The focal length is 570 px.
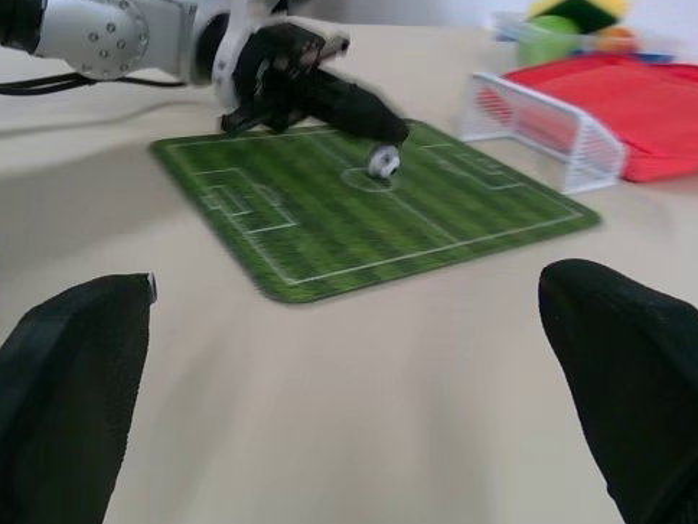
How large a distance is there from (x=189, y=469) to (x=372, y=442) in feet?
0.19

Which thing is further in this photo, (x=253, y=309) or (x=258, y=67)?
(x=258, y=67)

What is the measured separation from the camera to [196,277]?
0.26 m

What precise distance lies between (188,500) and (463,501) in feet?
0.27

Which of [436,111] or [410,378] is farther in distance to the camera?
[436,111]

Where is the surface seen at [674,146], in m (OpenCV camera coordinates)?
(0.263, -0.094, 0.467)

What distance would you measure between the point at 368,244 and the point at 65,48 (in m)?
0.23

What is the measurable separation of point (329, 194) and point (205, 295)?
12.7cm

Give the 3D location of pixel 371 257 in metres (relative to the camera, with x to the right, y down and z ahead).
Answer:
(0.011, -0.002, 0.290)

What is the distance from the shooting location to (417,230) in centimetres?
32.3

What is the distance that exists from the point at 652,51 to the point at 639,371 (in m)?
0.75

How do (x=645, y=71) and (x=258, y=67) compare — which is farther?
(x=645, y=71)

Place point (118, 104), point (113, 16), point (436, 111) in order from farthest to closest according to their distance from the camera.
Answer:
point (436, 111) → point (118, 104) → point (113, 16)

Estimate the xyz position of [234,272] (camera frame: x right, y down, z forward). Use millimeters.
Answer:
(-54, 5, 265)

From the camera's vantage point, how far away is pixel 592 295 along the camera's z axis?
8.5 cm

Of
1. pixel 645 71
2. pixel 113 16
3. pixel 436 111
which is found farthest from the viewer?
pixel 645 71

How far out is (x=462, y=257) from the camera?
30.2cm

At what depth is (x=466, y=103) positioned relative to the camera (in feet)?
1.88

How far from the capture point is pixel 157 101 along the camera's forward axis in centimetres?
45.9

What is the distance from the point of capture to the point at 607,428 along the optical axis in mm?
82

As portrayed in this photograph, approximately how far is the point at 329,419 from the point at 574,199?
27.3cm

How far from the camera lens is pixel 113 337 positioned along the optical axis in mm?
81

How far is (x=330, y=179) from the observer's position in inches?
14.40
